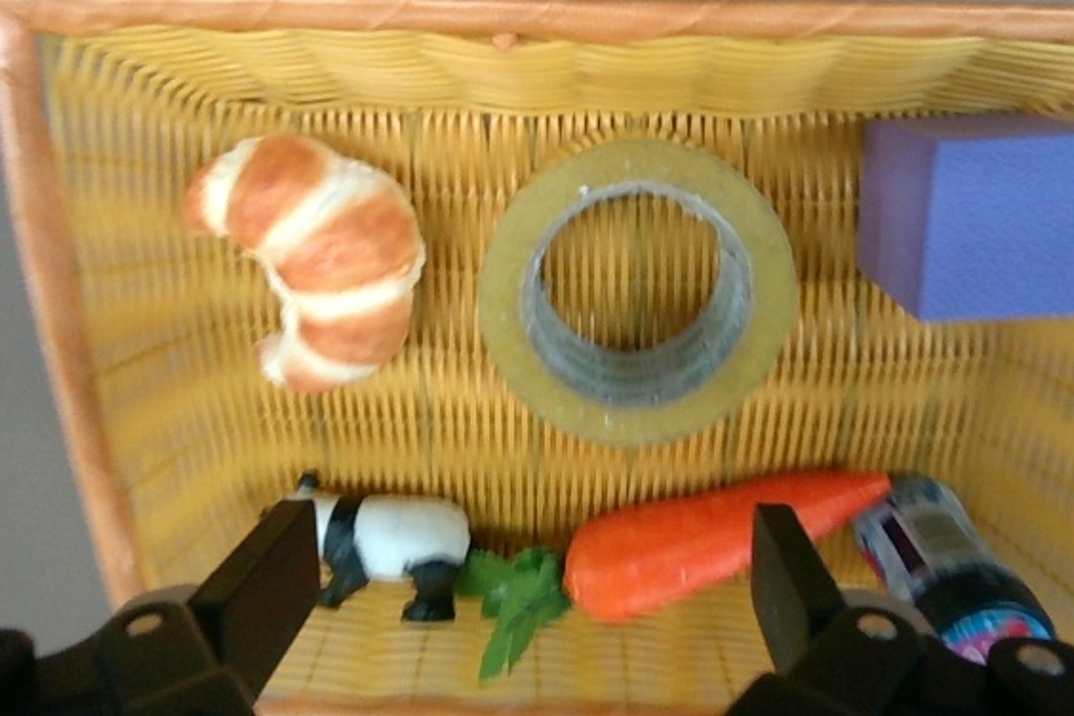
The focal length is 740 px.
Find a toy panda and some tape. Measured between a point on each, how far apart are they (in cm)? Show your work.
Toy panda: at (387, 536), depth ≈ 30.9 cm
Tape: at (657, 393), depth ≈ 27.8 cm
Gap in the image plane ≈ 12.8 cm
Depth gap = 30.9 - 27.8 = 3.1 cm
Total distance = √(gap in the image plane² + depth gap²) = √(12.8² + 3.1²) = 13.2 cm
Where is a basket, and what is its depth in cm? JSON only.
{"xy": [1052, 419], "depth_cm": 29.5}
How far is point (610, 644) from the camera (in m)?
0.32
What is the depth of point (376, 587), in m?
0.33
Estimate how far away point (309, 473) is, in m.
0.33
